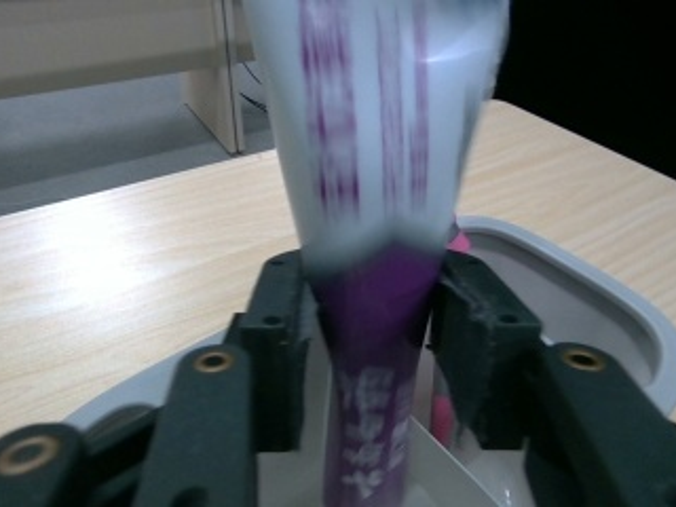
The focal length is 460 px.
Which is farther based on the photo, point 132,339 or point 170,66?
point 170,66

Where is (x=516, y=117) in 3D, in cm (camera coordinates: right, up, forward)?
(19.4, 14.8, 49.6)

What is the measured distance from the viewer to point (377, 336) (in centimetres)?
8.4

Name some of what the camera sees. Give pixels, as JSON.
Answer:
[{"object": "tube", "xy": [374, 127]}]

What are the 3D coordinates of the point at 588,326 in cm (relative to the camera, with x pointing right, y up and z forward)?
(7.4, -2.2, 13.5)

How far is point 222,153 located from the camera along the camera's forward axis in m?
1.773

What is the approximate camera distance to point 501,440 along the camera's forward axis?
7.8cm

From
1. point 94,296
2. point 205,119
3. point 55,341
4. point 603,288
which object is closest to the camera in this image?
point 603,288

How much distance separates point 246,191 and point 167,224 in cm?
6.9

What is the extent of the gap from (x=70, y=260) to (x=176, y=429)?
284mm

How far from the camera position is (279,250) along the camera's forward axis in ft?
1.035

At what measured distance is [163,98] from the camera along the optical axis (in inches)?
84.00

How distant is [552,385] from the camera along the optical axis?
6.5cm

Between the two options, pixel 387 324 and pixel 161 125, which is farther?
pixel 161 125

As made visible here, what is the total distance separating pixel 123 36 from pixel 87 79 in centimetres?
16.6

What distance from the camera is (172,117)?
199.0cm

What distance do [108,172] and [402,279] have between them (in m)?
1.790

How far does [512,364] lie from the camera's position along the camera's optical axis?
75mm
